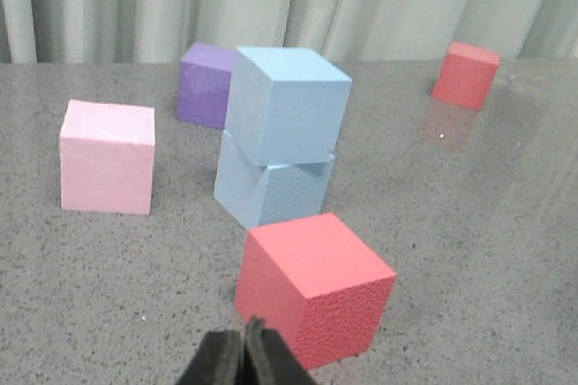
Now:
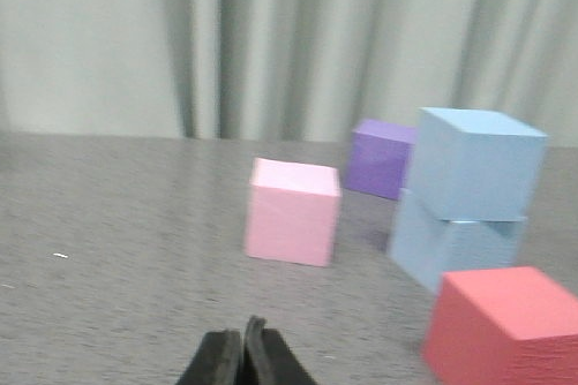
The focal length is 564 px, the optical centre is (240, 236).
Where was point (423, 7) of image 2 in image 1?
out of view
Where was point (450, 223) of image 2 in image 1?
[265, 168]
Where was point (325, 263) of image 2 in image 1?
[147, 211]
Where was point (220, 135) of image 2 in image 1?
[40, 58]
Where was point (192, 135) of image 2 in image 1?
[5, 59]
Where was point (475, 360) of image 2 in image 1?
[275, 313]
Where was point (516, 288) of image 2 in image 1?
[312, 240]
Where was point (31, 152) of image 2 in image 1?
out of view
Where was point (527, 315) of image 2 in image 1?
[318, 268]
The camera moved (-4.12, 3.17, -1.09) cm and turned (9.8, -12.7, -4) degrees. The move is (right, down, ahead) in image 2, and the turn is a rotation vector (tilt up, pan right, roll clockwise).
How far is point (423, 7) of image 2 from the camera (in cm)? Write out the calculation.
In image 1: out of view, so can't triangulate
Estimated depth ≈ 68.5 cm
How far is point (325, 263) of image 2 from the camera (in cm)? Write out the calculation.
In image 1: (147, 211)
Lens distortion: small
Corrected for the turn = (147, 211) rotated by (-9.8, 12.7, 4) degrees = (271, 306)
Parallax in x = 271 - 325 = -54 px
Pixels from centre = 271 - 240 = 31 px
Depth = (focal length * move right - pixels from centre * move ahead) / parallax = (564 * (-4.12) - 31 * (-1.09)) / (-54) = (-2323.68 - (-33.79)) / (-54) = -2289.89 / (-54) = 42.4 cm
